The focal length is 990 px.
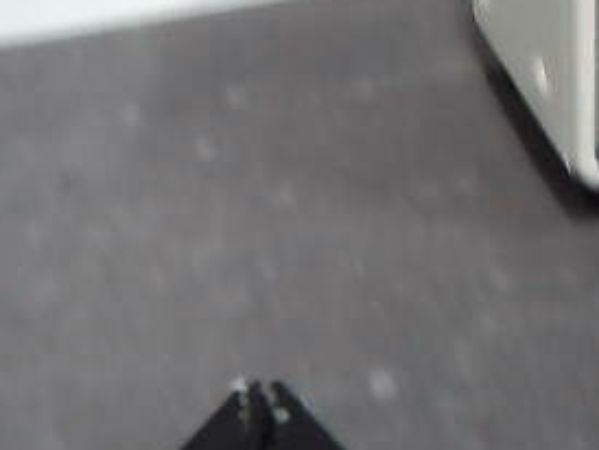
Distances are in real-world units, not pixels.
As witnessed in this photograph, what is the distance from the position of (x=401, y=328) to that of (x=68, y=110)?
324 mm

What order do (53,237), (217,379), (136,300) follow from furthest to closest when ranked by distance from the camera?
(53,237), (136,300), (217,379)

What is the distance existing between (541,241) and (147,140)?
9.56 inches

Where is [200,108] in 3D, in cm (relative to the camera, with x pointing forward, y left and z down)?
(58.7, 5.9, -7.0)

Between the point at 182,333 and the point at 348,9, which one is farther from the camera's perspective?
the point at 348,9

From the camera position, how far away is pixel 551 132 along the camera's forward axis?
422mm

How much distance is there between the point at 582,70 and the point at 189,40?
1.273ft

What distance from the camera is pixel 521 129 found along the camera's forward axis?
1.628 ft

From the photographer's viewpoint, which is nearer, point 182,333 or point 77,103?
point 182,333

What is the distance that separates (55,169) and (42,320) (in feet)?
0.49

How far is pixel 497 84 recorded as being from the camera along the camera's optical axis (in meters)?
0.55

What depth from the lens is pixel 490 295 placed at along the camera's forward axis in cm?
38.1

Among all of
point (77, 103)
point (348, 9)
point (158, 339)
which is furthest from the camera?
point (348, 9)

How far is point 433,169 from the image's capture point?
0.48 metres

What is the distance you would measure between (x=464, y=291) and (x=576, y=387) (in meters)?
0.07

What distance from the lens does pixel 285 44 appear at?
660 mm

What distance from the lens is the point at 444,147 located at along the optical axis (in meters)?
0.49

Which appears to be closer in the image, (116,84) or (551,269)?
(551,269)

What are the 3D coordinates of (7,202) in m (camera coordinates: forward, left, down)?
(0.516, 0.153, -0.012)

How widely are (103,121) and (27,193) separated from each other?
89 mm

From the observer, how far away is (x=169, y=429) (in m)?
0.34

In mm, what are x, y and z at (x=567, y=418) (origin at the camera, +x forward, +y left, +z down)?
(320, -85, 61)

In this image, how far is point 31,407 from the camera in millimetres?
363
